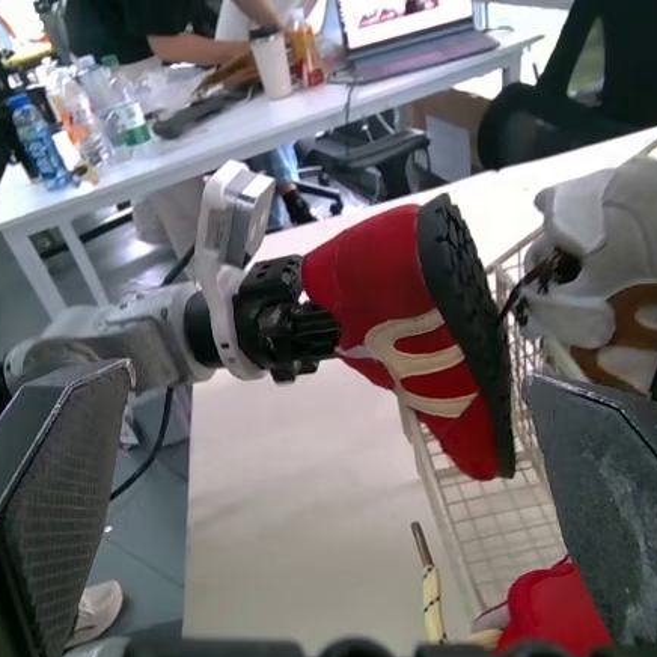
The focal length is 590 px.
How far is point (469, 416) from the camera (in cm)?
26.3
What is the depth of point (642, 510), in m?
0.070
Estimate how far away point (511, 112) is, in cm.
119.2
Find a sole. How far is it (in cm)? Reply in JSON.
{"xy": [457, 282], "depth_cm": 22.9}
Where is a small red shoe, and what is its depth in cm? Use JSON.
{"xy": [403, 285], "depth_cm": 23.4}
